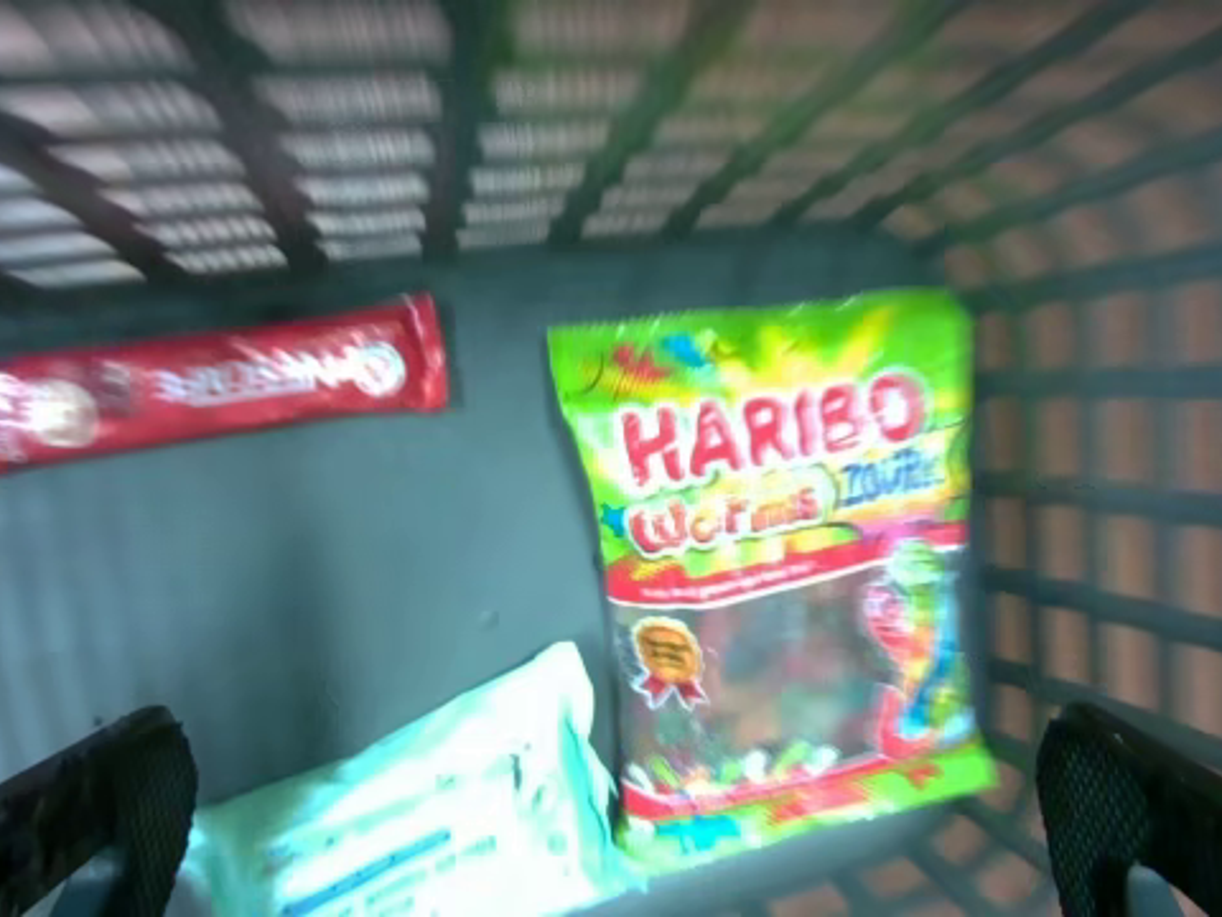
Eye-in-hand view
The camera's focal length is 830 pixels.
The distance of the white packet at x=441, y=790 from the red bar at x=138, y=396 is about 14.2 cm.
Measured from the camera, the white packet is 24.8 cm away.
The estimated depth of the red bar from the camera is 22.4 cm.
The green candy bag is roughly 12.5 cm across.
